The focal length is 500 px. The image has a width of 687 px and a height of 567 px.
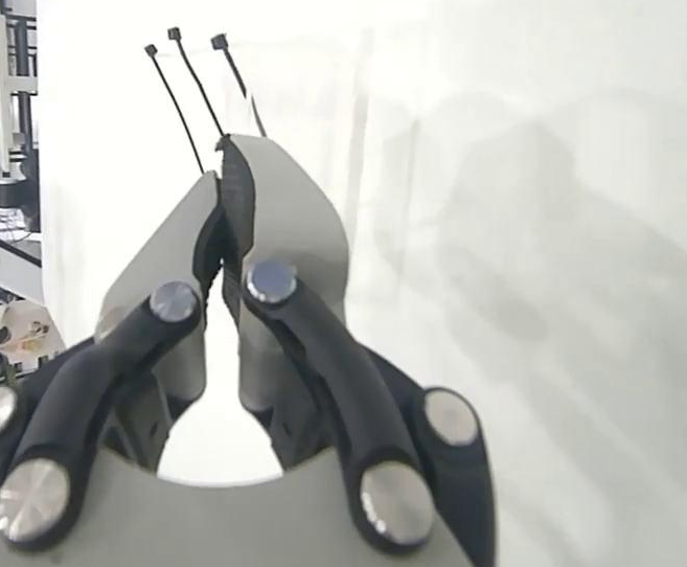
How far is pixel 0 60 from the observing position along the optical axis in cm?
118.7

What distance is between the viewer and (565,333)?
0.130m

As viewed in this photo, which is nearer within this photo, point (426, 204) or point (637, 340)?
point (637, 340)

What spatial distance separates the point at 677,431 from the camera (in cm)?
11.8

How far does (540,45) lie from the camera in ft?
0.379

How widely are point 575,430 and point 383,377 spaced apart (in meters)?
0.074

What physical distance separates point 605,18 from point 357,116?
7.4cm

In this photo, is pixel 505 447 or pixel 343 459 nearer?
pixel 343 459

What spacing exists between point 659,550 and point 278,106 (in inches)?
6.46

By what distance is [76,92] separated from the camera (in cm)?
41.5

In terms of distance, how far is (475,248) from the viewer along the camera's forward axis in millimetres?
142

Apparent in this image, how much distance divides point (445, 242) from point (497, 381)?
38 mm

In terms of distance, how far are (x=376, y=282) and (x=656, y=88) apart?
92 millimetres

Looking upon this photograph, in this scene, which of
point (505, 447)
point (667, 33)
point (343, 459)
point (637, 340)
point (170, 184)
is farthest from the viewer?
point (170, 184)

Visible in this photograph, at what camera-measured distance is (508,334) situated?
14.0 centimetres

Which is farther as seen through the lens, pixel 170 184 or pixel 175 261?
pixel 170 184

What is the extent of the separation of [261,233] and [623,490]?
0.098m

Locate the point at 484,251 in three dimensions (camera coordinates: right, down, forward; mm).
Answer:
(37, -11, 140)

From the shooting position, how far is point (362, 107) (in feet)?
0.517

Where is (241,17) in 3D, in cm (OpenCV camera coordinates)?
(-4.4, -12.1, 19.3)

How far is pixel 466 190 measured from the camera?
0.139 meters

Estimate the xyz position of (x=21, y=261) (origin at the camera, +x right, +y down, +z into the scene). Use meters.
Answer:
(-1.232, -0.069, 1.629)

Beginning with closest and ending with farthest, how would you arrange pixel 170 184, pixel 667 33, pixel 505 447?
pixel 667 33
pixel 505 447
pixel 170 184
